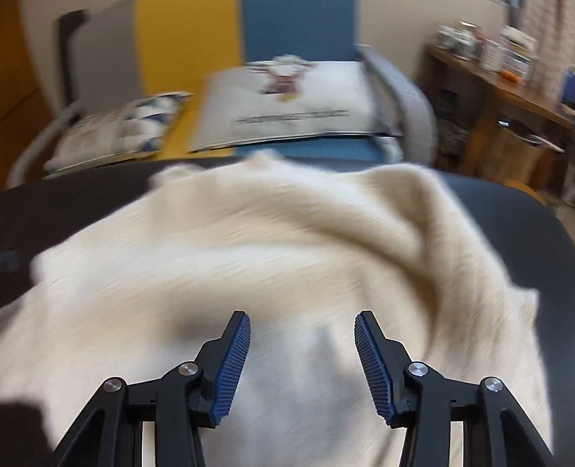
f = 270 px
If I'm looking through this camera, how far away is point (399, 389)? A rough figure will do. 8cm.
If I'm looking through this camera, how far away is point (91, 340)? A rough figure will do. 17cm.
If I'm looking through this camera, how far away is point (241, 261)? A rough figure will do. 21cm.
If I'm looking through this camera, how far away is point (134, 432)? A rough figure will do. 6cm.
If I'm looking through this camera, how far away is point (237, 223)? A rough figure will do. 23cm.
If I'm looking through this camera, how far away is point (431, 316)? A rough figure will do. 17cm.
